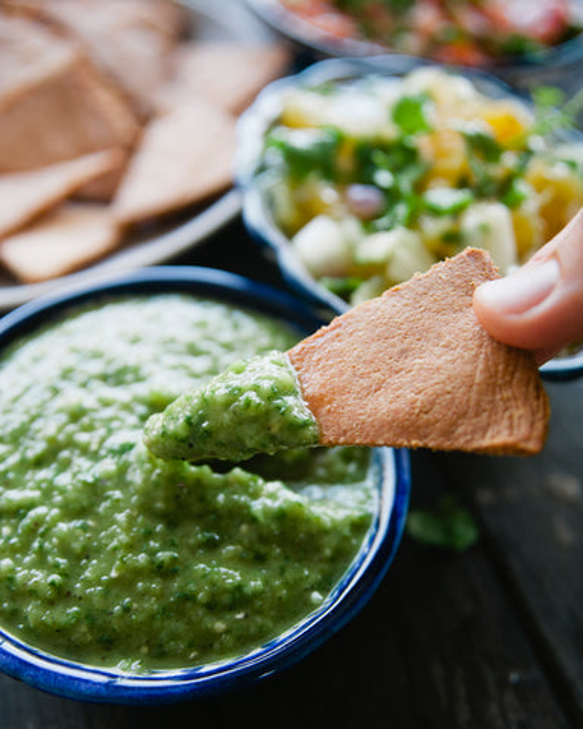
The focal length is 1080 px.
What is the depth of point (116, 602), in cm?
23.9
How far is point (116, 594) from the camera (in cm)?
23.9
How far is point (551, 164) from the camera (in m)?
0.322
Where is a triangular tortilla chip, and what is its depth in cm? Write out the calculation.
Pixel: (422, 371)
Edges: (289, 353), (541, 386)
Span in the image = √((541 − 289)² + (386 − 353)²) = 254 px
Actual span ≈ 5.3 cm
Depth = focal length × actual span / span in the image = 1080 × 5.3 / 254 = 22.5 cm
